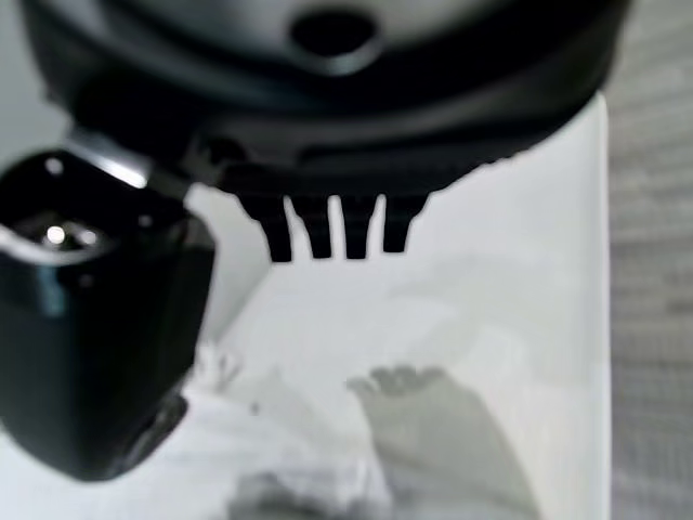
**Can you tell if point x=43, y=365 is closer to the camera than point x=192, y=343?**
Yes.

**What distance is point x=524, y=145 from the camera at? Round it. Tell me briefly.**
It's roughly 6 centimeters from the lens.

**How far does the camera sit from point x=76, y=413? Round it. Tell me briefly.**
Approximately 7 centimeters.

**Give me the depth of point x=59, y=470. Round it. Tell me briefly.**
Close to 8 centimeters.

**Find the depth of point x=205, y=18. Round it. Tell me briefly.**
It's roughly 4 centimeters from the lens.

